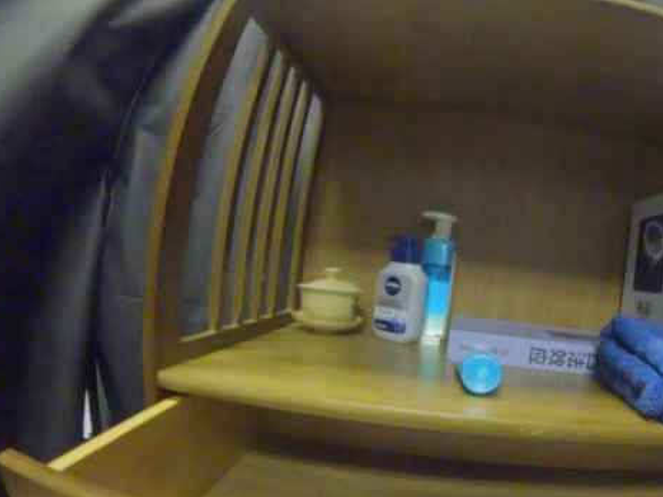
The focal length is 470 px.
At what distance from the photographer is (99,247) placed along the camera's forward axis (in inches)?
32.05

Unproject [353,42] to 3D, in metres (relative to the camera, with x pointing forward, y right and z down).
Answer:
(0.504, 0.005, -0.279)

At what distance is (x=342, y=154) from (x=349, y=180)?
4.8 cm

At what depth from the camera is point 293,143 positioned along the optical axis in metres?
0.599

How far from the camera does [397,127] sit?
674 millimetres

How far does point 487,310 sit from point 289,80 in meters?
0.452

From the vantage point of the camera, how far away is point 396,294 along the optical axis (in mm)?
549

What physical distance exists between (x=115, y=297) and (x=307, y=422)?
1.703 ft

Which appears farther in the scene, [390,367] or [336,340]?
[336,340]

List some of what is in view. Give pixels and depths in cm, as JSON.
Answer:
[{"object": "countertop", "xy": [392, 389], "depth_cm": 34.0}, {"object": "small blue bottle", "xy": [479, 374], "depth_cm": 32.7}]

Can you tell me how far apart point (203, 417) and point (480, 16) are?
0.486 metres

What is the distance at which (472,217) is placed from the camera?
2.076 feet

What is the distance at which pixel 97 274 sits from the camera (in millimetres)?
809

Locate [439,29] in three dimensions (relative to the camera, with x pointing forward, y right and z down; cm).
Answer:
(44.2, 8.9, -27.3)

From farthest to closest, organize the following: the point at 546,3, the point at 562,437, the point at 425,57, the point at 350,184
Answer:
the point at 350,184
the point at 425,57
the point at 546,3
the point at 562,437

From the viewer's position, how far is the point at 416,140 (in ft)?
2.182

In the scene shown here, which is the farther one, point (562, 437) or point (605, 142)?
point (605, 142)

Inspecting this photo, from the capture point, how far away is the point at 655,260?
1.527ft
